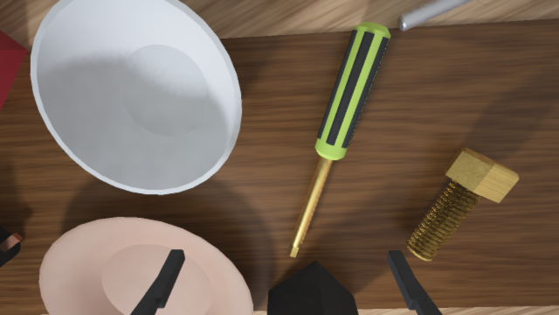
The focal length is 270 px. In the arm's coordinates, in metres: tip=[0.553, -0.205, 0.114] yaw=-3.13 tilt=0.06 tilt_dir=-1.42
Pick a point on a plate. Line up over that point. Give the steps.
Plate: pixel (129, 264)
Where the gripper would land: (285, 193)
Error right in the image ≈ -0.125 m
Error up in the image ≈ -0.063 m
Image right, in the arm's axes = (cos(yaw), sin(yaw)) = (cos(-3.13), sin(-3.13)) = (-1.000, -0.012)
Image up, in the arm's axes = (-sin(yaw), cos(yaw)) = (0.012, -1.000)
Move = error right · image right + error up · image up = -0.125 · (-1.000, -0.012) + (-0.063) · (0.012, -1.000) = (0.124, 0.065) m
Goal = tip + move = (0.553, -0.205) + (0.124, 0.065) = (0.677, -0.140) m
Distance to move = √(0.124² + 0.065²) = 0.140 m
Lined up before the move (within 0.02 m)? 0.140 ≥ 0.02, so no
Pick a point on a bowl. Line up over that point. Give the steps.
Bowl: pixel (136, 92)
Where the gripper would land: (285, 193)
Error right in the image ≈ -0.091 m
Error up in the image ≈ 0.072 m
Image right, in the arm's axes = (cos(yaw), sin(yaw)) = (cos(-3.13), sin(-3.13)) = (-1.000, -0.012)
Image up, in the arm's axes = (-sin(yaw), cos(yaw)) = (0.012, -1.000)
Move = error right · image right + error up · image up = -0.091 · (-1.000, -0.012) + 0.072 · (0.012, -1.000) = (0.092, -0.071) m
Goal = tip + move = (0.553, -0.205) + (0.092, -0.071) = (0.645, -0.276) m
Distance to move = √(0.092² + (-0.071)²) = 0.116 m
Lined up before the move (within 0.02 m)? 0.116 ≥ 0.02, so no
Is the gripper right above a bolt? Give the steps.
Bolt: pixel (459, 199)
Where the gripper would land: (285, 193)
Error right in the image ≈ 0.108 m
Error up in the image ≈ 0.008 m (as if seen from straight overhead; perspective puts the point's pixel below the landing spot)
Image right, in the arm's axes = (cos(yaw), sin(yaw)) = (cos(-3.13), sin(-3.13)) = (-1.000, -0.012)
Image up, in the arm's axes = (-sin(yaw), cos(yaw)) = (0.012, -1.000)
Move = error right · image right + error up · image up = 0.108 · (-1.000, -0.012) + 0.008 · (0.012, -1.000) = (-0.108, -0.009) m
Goal = tip + move = (0.553, -0.205) + (-0.108, -0.009) = (0.445, -0.214) m
Distance to move = √((-0.108)² + (-0.009)²) = 0.108 m
Lined up (within 0.02 m)? 0.108 ≥ 0.02, so no
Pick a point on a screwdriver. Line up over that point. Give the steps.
Screwdriver: pixel (343, 113)
Where the gripper would land: (285, 193)
Error right in the image ≈ 0.033 m
Error up in the image ≈ 0.063 m
Image right, in the arm's axes = (cos(yaw), sin(yaw)) = (cos(-3.13), sin(-3.13)) = (-1.000, -0.012)
Image up, in the arm's axes = (-sin(yaw), cos(yaw)) = (0.012, -1.000)
Move = error right · image right + error up · image up = 0.033 · (-1.000, -0.012) + 0.063 · (0.012, -1.000) = (-0.032, -0.063) m
Goal = tip + move = (0.553, -0.205) + (-0.032, -0.063) = (0.521, -0.268) m
Distance to move = √((-0.032)² + (-0.063)²) = 0.071 m
Lined up before the move (within 0.02 m)? 0.071 ≥ 0.02, so no
